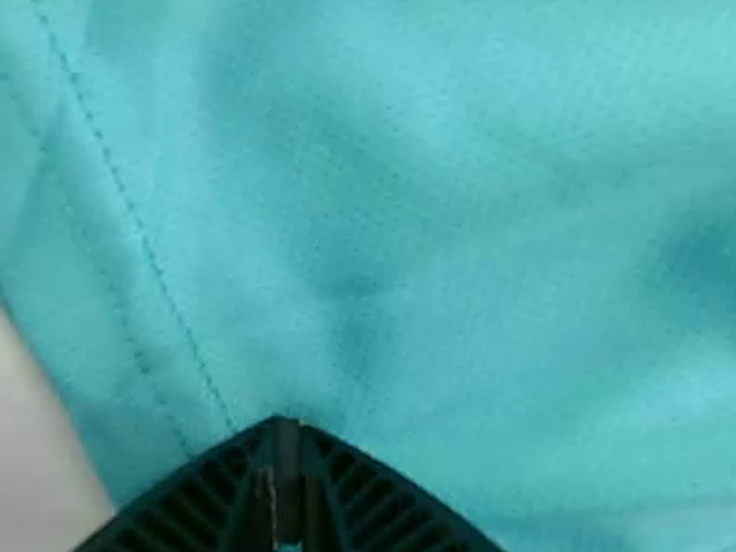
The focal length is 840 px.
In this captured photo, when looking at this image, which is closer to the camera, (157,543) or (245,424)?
(157,543)

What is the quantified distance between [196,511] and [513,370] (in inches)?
1.89

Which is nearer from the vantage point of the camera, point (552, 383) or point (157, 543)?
point (157, 543)

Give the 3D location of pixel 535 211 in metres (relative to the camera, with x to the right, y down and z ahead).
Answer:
(0.022, -0.009, 0.114)

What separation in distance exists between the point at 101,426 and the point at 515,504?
0.200 feet

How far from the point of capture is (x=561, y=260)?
0.12 m

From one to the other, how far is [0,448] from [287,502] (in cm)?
4.4

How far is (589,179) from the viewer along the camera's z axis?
11.4cm

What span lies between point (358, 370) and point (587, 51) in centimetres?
5.1

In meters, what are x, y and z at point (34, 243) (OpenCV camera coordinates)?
(-0.045, -0.004, 0.113)

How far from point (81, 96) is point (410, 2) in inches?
1.72

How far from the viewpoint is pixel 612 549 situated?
0.12m

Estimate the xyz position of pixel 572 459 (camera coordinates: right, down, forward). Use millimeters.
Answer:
(30, 27, 121)

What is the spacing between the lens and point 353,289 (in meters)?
0.12

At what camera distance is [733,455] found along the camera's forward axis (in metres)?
0.12

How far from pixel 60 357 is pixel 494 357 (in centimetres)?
6.1

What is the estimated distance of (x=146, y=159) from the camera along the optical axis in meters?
0.11

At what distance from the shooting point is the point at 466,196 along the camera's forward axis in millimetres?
113

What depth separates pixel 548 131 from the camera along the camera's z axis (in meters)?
0.11

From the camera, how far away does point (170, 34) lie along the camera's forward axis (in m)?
0.11
